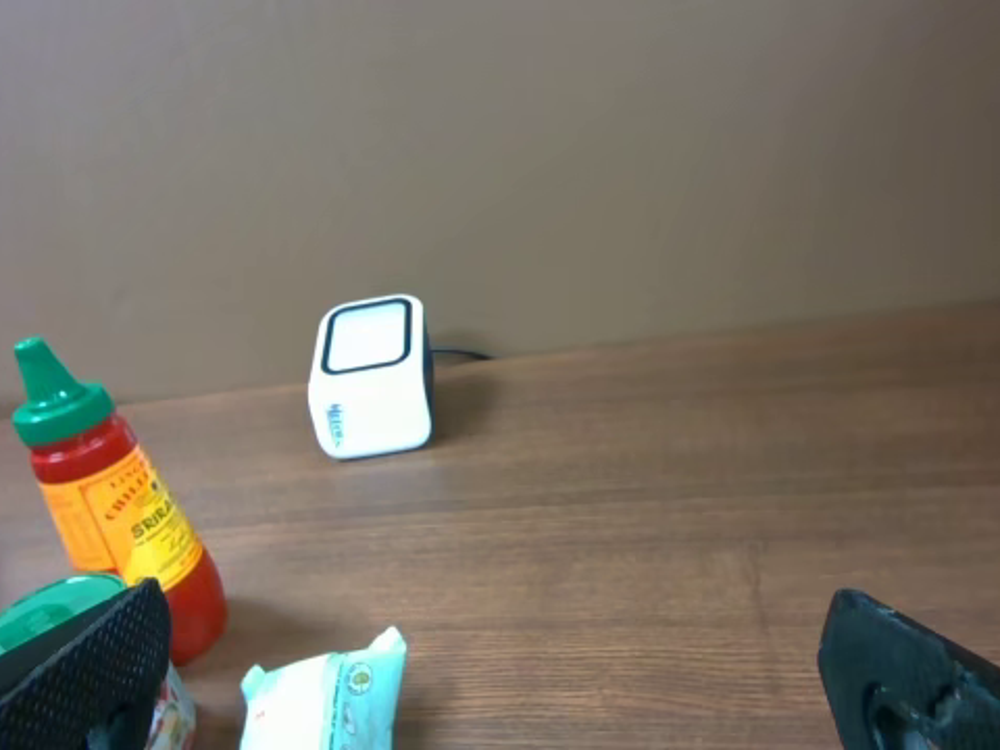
<question>If the photo were flipped upside down, which of the green lid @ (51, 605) or the green cap @ (69, 405) would end up nearer the bottom edge?</question>
<answer>the green cap</answer>
<question>Pushed sideways the short way to the frame's border, which border does the green lid hit, left or right?</question>
<answer>left</answer>
<question>Tearing strips off a print of this image starting at its bottom, which of the green lid or the green cap @ (69, 405) is torn away first?</question>
<answer>the green lid</answer>
